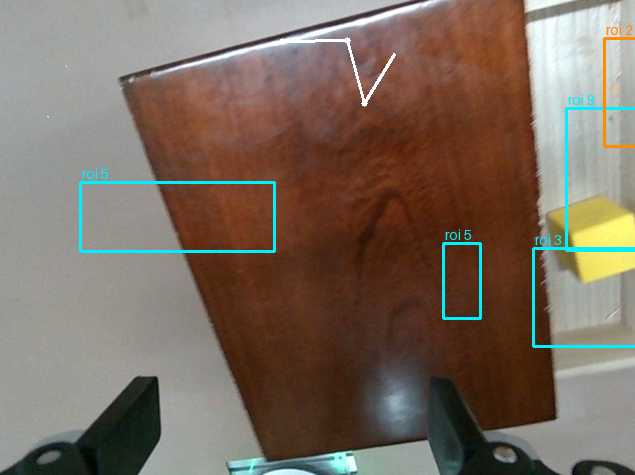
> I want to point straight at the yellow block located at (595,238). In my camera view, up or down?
Up.
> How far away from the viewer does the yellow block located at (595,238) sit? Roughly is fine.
0.36 m.
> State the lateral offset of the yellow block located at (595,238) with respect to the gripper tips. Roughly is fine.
Right: 0.22 m.
